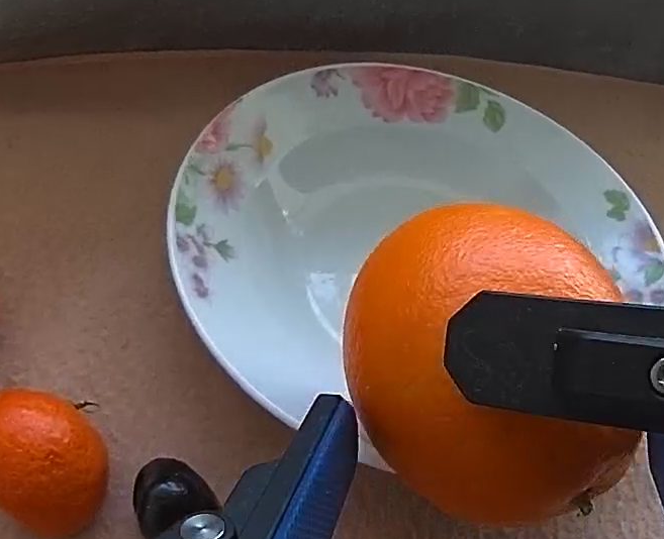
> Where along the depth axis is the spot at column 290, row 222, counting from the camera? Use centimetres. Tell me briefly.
22 centimeters from the camera.
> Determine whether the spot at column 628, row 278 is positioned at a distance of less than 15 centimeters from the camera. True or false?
False.
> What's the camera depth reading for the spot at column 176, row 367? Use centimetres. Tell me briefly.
Roughly 19 centimeters.
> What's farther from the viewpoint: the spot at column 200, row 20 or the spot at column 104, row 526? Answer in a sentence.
The spot at column 200, row 20 is the farther one.
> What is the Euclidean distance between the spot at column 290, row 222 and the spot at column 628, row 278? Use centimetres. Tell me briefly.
Around 13 centimeters, point to point.
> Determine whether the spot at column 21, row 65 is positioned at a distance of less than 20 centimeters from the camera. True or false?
False.
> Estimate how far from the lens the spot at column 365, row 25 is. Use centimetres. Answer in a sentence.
It's about 27 centimeters away.
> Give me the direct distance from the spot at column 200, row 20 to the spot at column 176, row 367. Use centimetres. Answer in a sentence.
I'd say 14 centimeters.
